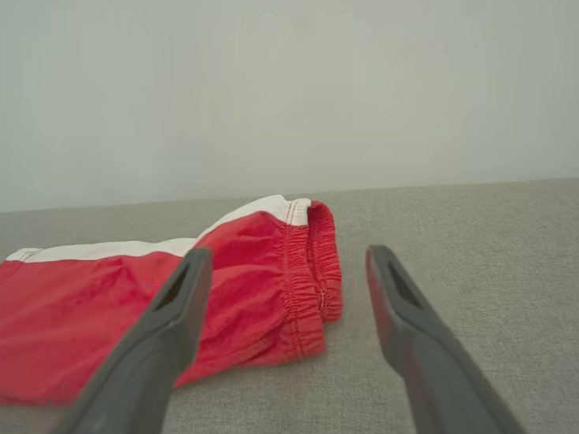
Query: Would you say pixel (534, 194) or pixel (566, 110) is farther from the camera?
Result: Pixel (566, 110) is further away.
Query: Distance of pixel (490, 286) from the lens?
Result: About 267 mm from the camera.
Query: For this image, determine the depth of pixel (237, 329).
Result: I'd estimate 215 mm.
Query: Relative to the camera, is pixel (237, 39) farther off than pixel (548, 375)? Yes or no?
Result: Yes
Query: What depth does the camera see pixel (7, 175) at?
Result: 676 mm, roughly.
